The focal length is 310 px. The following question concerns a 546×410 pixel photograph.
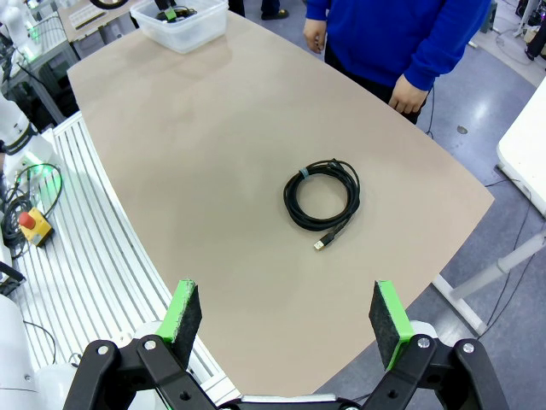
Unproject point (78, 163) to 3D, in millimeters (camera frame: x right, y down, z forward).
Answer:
(-618, -142, 816)

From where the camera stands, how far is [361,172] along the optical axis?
1.863 ft

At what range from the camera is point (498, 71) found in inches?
85.36

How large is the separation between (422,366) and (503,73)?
327.4 cm

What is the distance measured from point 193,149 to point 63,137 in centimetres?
65.0

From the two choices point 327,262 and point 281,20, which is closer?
point 327,262

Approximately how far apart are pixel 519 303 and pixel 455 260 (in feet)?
1.554

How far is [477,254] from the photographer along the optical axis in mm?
1365

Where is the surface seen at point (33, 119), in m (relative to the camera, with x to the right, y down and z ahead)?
(-1.969, -0.732, 1.864)

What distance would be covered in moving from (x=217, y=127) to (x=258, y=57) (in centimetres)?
27.8

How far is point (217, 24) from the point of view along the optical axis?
0.778 metres

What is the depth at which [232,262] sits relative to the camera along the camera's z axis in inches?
19.30

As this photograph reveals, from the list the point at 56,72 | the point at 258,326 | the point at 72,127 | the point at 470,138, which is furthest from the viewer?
the point at 56,72

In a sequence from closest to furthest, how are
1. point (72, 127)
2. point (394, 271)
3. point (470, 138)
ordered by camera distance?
point (394, 271)
point (72, 127)
point (470, 138)

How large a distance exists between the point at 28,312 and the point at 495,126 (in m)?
2.736

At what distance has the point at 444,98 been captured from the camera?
195.9 cm

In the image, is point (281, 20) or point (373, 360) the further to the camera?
point (281, 20)

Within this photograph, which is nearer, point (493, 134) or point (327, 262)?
point (327, 262)

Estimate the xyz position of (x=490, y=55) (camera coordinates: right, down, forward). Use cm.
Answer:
(218.6, -156.1, 230.1)

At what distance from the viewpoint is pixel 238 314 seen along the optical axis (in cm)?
44.8

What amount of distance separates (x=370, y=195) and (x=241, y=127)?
30.1 cm

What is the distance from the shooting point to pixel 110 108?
0.703 meters

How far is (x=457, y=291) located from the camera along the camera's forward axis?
117.4cm
